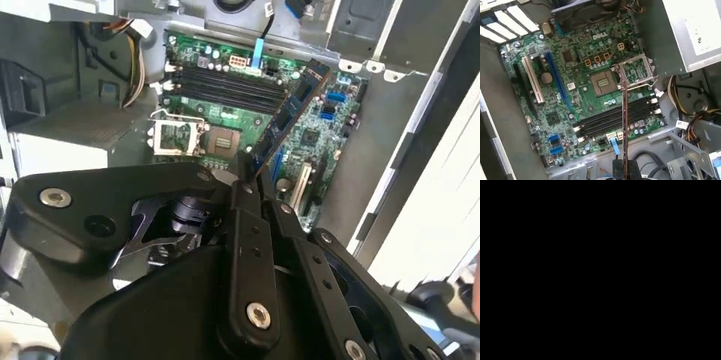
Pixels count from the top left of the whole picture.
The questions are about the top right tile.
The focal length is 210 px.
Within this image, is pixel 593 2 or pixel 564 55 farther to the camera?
pixel 564 55

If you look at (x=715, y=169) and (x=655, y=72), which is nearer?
(x=715, y=169)

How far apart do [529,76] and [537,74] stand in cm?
1.7

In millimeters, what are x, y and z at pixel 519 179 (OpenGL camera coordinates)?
(-113, -126, -291)

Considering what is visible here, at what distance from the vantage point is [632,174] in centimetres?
12.9

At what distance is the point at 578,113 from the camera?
1.288ft

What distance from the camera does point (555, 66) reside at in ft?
1.282

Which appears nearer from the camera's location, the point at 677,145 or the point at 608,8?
the point at 608,8

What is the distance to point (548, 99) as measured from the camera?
15.45 inches

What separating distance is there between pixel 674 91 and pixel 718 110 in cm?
8.8

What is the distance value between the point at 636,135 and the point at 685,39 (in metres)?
0.208

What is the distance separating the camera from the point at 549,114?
0.391 metres

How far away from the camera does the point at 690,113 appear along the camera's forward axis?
0.405m

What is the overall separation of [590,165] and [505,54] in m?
0.257

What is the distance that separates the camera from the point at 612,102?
0.389 metres

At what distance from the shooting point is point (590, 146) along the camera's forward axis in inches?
15.47

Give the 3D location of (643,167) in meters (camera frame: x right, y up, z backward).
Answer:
(0.086, -0.154, -0.404)
